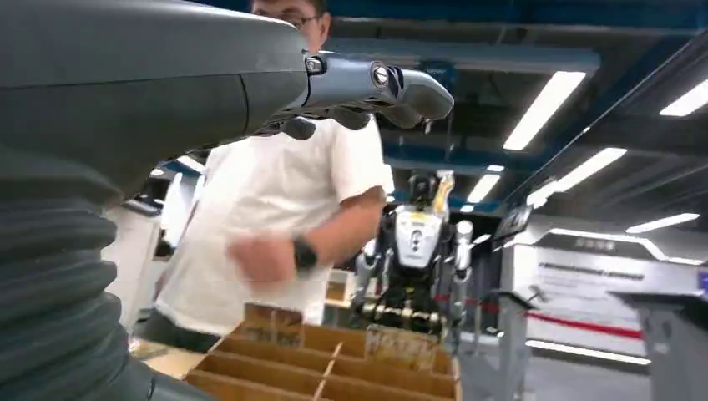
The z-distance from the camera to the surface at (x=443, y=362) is 12 in.
